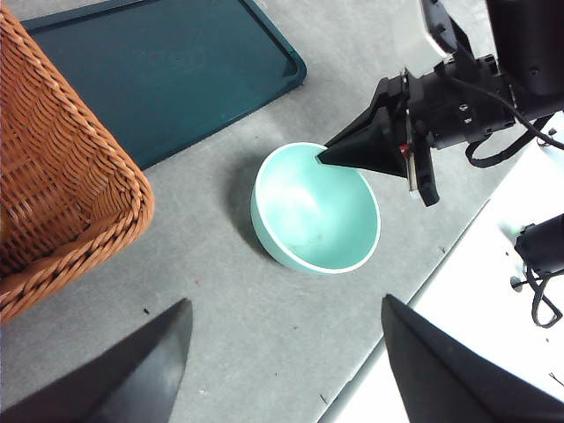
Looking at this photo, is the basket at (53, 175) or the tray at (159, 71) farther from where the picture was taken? the tray
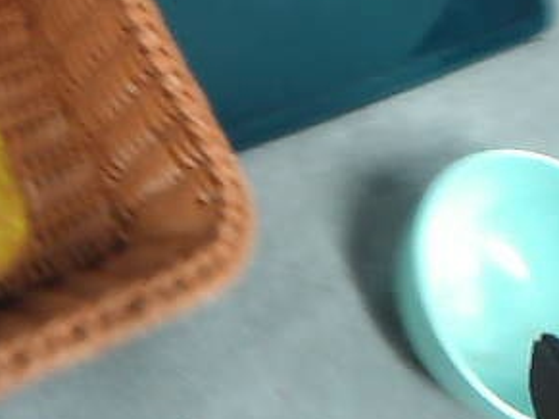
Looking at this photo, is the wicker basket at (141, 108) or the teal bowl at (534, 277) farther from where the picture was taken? the teal bowl
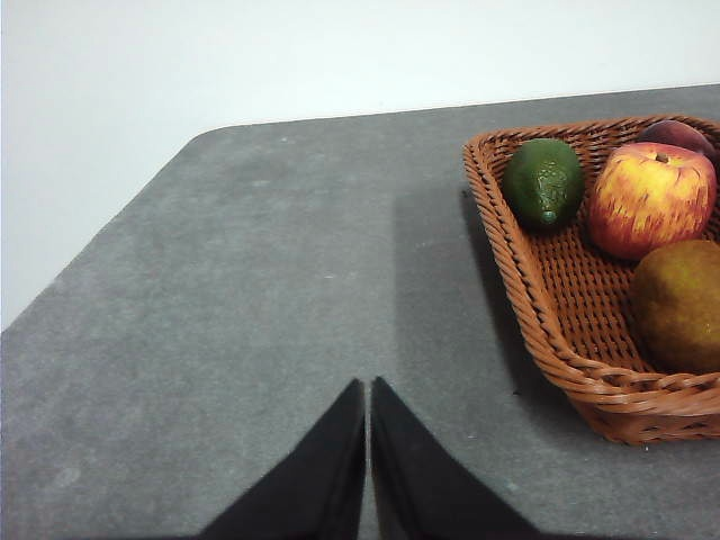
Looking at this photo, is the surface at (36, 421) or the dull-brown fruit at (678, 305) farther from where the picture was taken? the surface at (36, 421)
